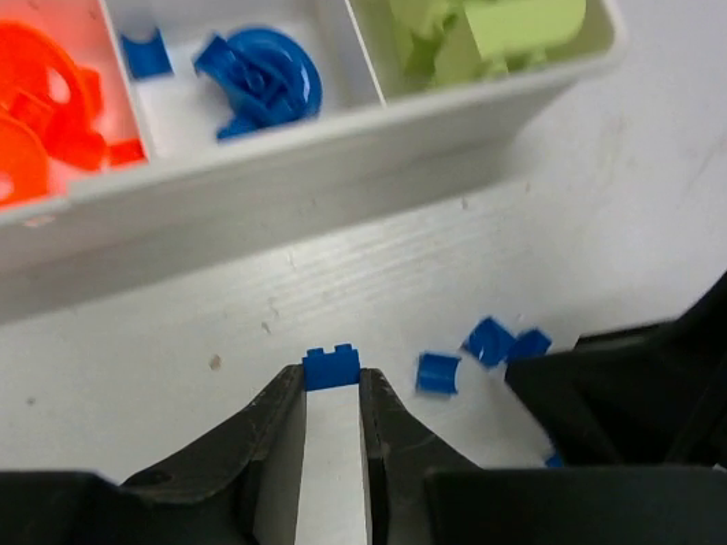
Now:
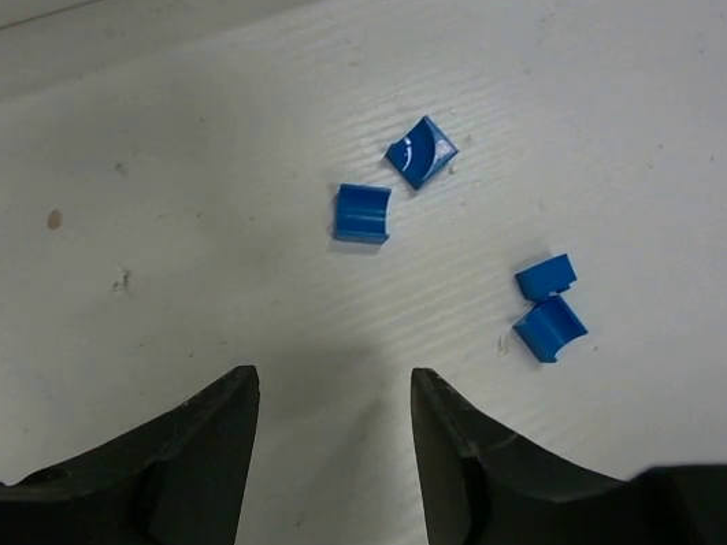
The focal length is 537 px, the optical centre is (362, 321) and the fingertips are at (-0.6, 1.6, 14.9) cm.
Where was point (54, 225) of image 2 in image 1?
[214, 366]
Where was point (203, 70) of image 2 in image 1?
[328, 258]
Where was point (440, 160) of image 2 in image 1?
[503, 347]
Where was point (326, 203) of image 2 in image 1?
[412, 364]
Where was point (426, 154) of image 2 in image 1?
[493, 344]
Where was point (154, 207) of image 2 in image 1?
[286, 357]
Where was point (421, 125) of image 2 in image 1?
[487, 320]
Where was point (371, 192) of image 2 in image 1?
[445, 359]
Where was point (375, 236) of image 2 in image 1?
[447, 389]
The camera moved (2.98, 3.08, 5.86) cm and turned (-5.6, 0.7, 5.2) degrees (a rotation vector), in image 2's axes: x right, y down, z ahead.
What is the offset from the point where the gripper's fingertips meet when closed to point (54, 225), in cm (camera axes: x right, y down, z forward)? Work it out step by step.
Same point in image 1: (214, 366)
Lens distortion: small
Corrected for the turn = (214, 366) rotated by (5.6, -0.7, -5.2) degrees = (210, 327)
Disparity in x = 210 - 54 = 156 px
Pixels from centre = 210 - 362 = -152 px
Depth = (focal length × move right - pixels from centre × move ahead) / disparity = (537 × 2.98 - (-152) × 5.86) / 156 = (1600.26 - (-890.72)) / 156 = 2490.98 / 156 = 16.0 cm
Right of the camera = (x - centre x) × depth / focal length = (54 - 362) × 16.0 / 537 = -9.2 cm
Down from the camera = (y - centre y) × depth / focal length = (225 - 321) × 16.0 / 537 = -2.9 cm
Offset = (right, down, depth) - fingertips = (-9.2, -2.9, 16.0) - (-0.6, 1.6, 14.9) = (-8.6, -4.5, 1.1) cm
Is that point where the fingertips would close? no
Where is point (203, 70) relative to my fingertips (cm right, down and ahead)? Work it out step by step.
Same point in image 1: (328, 258)
Lens distortion: small
Corrected for the turn = (328, 258) rotated by (5.6, -0.7, -5.2) degrees = (313, 208)
Disparity in y = 208 - 70 = 138 px
Pixels from centre = 208 - 321 = -113 px
Depth = (focal length × move down - pixels from centre × move ahead) / disparity = (537 × 3.08 - (-113) × 5.86) / 138 = (1653.96 - (-662.18)) / 138 = 2316.14 / 138 = 16.8 cm
Right of the camera = (x - centre x) × depth / focal length = (203 - 362) × 16.8 / 537 = -5.0 cm
Down from the camera = (y - centre y) × depth / focal length = (70 - 321) × 16.8 / 537 = -7.9 cm
Offset = (right, down, depth) - fingertips = (-5.0, -7.9, 16.8) - (-0.6, 1.6, 14.9) = (-4.4, -9.5, 1.9) cm
Is that point where the fingertips would close? no
